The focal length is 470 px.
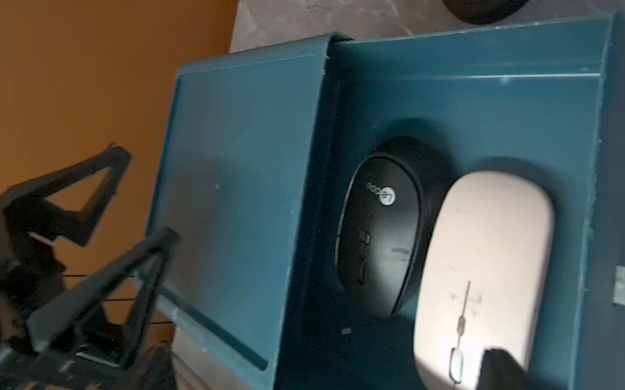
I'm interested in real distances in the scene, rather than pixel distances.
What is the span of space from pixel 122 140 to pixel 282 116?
0.551m

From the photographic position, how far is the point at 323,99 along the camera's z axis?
0.914 feet

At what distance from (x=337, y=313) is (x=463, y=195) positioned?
0.119m

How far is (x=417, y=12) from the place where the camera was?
501mm

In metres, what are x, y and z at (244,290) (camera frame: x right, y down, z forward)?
(-0.041, 0.051, 0.300)

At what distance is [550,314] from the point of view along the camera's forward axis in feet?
0.720

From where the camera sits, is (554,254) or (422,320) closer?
(554,254)

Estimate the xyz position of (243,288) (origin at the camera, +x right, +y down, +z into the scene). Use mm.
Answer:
(-42, 50, 301)

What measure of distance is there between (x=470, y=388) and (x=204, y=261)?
18.8cm

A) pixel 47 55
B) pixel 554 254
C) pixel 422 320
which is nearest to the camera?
pixel 554 254

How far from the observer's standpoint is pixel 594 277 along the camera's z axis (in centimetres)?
16.6

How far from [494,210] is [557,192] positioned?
1.24 inches

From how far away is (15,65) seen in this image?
0.656 meters

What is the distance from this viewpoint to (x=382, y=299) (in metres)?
0.275

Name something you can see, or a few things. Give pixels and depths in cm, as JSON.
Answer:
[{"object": "pinkish-cream mouse", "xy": [485, 264], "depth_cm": 22.8}, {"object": "teal drawer", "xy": [614, 209], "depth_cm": 17.5}, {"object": "black mouse", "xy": [385, 224], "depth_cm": 26.7}]

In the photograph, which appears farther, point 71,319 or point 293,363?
point 293,363

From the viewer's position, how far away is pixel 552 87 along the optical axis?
0.236 m

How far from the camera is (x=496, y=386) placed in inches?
3.59
